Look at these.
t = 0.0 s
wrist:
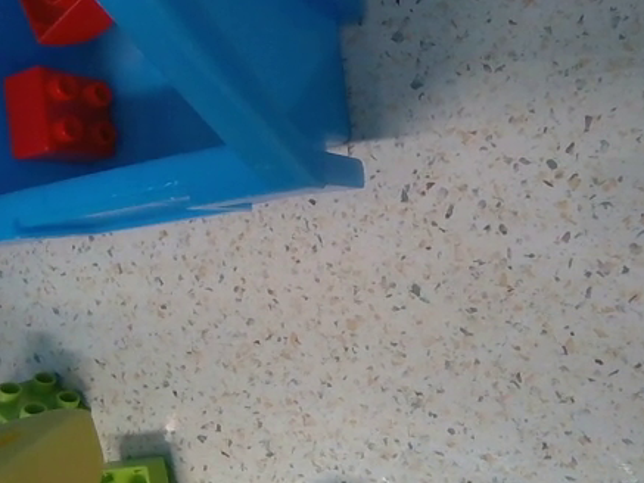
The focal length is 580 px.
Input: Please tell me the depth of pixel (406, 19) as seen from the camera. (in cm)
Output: 18.6
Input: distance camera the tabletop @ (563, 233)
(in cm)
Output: 16.7
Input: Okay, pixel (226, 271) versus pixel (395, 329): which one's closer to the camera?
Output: pixel (395, 329)
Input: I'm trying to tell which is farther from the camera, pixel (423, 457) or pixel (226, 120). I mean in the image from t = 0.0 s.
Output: pixel (423, 457)
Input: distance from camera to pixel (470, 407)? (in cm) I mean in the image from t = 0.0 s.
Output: 18.4
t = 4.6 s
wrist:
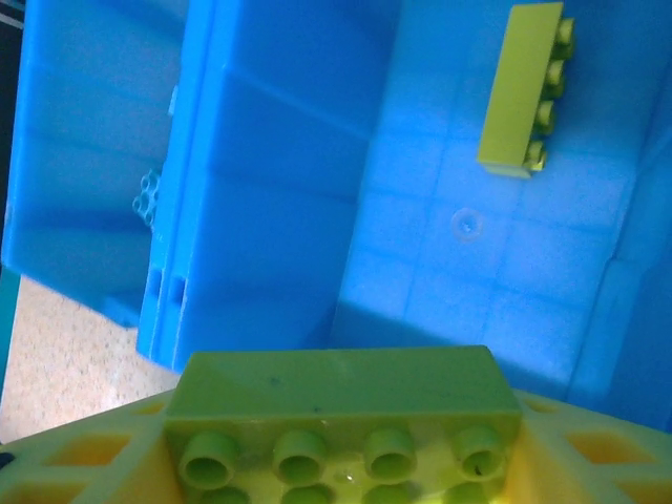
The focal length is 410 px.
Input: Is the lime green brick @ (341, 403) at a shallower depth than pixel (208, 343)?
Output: Yes.
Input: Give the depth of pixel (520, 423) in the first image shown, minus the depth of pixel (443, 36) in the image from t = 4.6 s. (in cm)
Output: -3.3
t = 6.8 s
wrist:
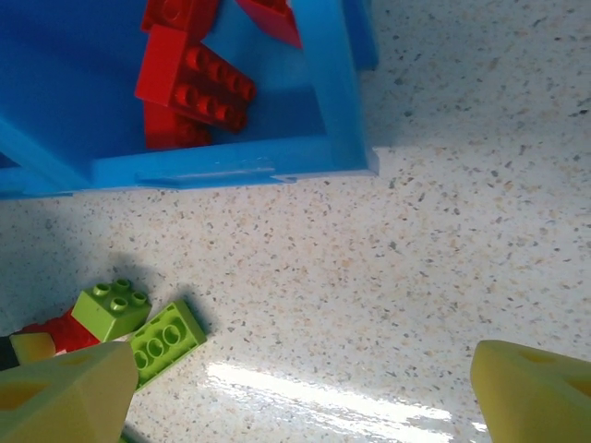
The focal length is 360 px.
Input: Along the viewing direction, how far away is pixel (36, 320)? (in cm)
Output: 28.1
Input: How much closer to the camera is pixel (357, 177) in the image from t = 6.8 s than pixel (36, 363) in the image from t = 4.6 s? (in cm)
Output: 26.0
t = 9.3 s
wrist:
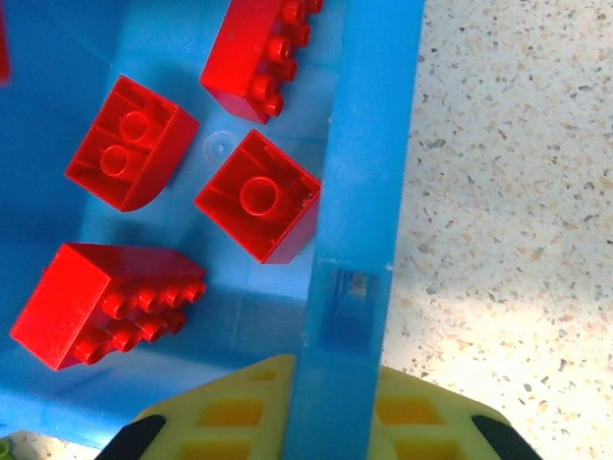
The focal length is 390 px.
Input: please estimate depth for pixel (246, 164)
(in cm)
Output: 13.3
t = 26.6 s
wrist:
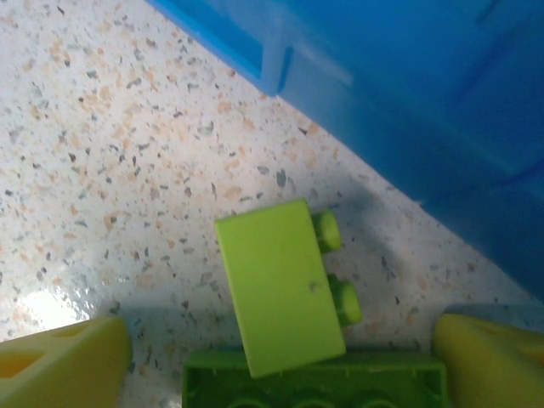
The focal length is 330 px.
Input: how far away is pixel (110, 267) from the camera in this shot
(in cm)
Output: 9.6
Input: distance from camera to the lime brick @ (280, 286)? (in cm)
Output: 6.5
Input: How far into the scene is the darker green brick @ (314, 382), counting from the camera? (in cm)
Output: 8.6
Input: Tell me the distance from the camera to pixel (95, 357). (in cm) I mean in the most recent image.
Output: 7.7
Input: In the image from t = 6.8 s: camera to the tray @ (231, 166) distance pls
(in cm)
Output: 15.7
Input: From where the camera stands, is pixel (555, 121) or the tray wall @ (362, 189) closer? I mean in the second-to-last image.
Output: tray wall @ (362, 189)
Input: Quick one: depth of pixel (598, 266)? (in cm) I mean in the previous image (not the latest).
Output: 14.5
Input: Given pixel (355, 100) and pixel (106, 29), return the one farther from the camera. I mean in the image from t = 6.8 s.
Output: pixel (106, 29)
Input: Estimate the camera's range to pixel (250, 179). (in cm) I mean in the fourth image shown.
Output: 13.0
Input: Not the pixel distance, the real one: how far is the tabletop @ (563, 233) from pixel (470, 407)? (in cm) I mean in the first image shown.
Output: 6.3
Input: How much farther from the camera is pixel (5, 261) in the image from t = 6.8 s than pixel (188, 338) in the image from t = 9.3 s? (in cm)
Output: 13.0
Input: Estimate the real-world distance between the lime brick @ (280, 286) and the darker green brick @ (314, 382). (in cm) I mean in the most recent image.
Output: 3.9
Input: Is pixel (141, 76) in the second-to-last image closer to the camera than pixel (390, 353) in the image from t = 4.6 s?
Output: No.
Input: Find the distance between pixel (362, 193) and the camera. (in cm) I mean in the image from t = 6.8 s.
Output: 19.3
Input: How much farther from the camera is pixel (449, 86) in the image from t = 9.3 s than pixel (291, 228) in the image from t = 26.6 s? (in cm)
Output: 9.6
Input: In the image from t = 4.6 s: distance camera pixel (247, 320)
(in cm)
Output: 18.2
